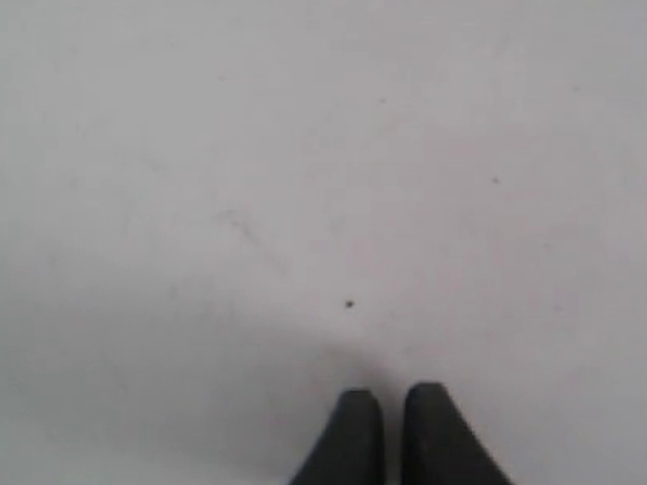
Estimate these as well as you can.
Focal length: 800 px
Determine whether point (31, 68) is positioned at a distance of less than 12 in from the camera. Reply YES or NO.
YES
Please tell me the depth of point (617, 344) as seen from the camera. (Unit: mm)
About 122 mm from the camera.
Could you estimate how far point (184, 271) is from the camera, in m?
Point (184, 271) sits about 0.140 m away.
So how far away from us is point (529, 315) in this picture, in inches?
Depth: 4.9 in.
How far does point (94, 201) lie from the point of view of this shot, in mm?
The camera is 143 mm from point (94, 201).
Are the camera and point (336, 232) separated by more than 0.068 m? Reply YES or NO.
YES
